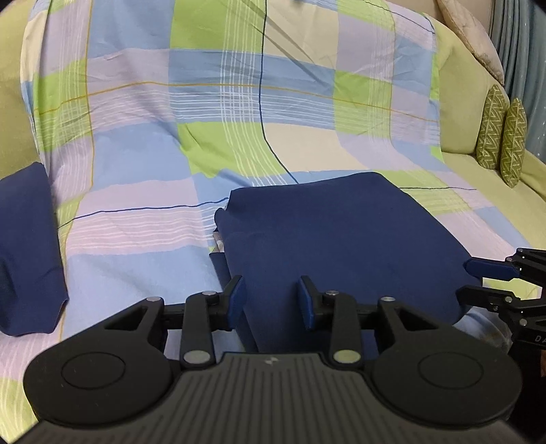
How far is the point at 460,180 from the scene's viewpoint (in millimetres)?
488

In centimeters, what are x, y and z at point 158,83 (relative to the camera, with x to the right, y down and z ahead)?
(-19.2, -23.4, 35.3)

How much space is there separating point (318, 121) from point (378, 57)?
0.230 metres

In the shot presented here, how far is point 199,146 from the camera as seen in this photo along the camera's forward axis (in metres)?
0.402

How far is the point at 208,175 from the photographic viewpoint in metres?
0.352

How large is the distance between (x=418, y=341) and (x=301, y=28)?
1.738 ft

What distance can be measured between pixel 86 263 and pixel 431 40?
0.878 metres

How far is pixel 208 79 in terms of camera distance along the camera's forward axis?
38.6cm

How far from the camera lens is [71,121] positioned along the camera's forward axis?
0.999 feet

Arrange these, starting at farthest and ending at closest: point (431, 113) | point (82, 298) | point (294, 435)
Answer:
point (431, 113) > point (82, 298) > point (294, 435)

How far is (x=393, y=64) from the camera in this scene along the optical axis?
1.592 feet

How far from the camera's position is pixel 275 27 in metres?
0.376

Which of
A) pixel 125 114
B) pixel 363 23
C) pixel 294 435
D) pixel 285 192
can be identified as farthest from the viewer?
pixel 363 23

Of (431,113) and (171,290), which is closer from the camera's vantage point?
(171,290)

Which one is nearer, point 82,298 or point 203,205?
point 82,298

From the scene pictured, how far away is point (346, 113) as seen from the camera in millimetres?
515

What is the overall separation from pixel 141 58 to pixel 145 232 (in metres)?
0.302

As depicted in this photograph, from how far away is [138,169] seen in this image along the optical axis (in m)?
0.339

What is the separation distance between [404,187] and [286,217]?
0.276 meters

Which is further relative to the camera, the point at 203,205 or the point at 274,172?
the point at 274,172

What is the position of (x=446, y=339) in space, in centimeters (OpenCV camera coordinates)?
(5.2, 3.5, 5.8)

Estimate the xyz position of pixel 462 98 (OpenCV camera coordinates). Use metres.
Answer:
(0.648, -0.426, 0.623)

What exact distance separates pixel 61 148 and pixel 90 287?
293 mm
